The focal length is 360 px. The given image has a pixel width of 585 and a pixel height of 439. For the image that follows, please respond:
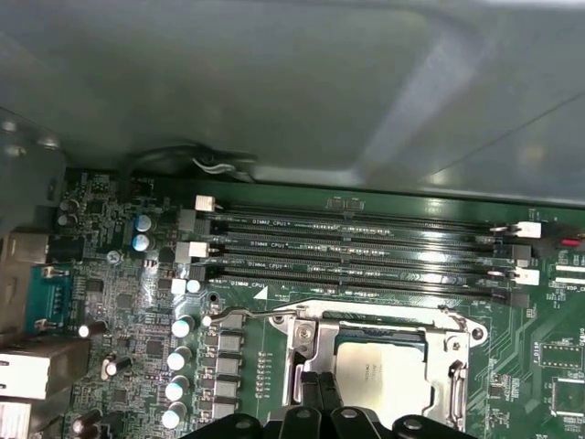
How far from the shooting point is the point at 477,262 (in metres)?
0.168

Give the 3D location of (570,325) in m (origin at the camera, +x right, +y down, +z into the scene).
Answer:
(0.132, 0.048, 0.170)

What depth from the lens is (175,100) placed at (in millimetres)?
94

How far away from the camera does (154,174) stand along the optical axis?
0.574 ft

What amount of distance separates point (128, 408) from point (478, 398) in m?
0.166

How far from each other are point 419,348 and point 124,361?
0.445 feet

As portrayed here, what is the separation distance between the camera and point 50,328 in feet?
0.556

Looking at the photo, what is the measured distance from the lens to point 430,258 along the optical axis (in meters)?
0.171

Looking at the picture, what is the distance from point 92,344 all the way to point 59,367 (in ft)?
0.070

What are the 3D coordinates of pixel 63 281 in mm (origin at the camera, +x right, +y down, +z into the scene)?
(-110, 28, 172)

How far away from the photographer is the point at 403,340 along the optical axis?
16.4cm

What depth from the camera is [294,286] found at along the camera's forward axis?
0.564 feet

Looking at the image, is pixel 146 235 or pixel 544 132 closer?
pixel 544 132

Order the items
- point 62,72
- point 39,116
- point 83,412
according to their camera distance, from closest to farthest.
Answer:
point 62,72
point 39,116
point 83,412

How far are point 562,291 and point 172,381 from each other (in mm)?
188

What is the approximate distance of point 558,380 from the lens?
16.8 cm

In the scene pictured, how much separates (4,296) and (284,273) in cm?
12.0

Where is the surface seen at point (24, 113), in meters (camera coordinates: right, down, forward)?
(-0.081, -0.033, 0.108)

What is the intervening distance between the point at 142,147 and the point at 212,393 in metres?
0.115

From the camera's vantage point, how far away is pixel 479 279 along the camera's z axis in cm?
16.8

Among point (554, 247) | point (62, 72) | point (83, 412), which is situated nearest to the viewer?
point (62, 72)

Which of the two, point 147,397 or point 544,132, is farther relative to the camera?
point 147,397

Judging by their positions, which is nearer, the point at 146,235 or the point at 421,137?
the point at 421,137
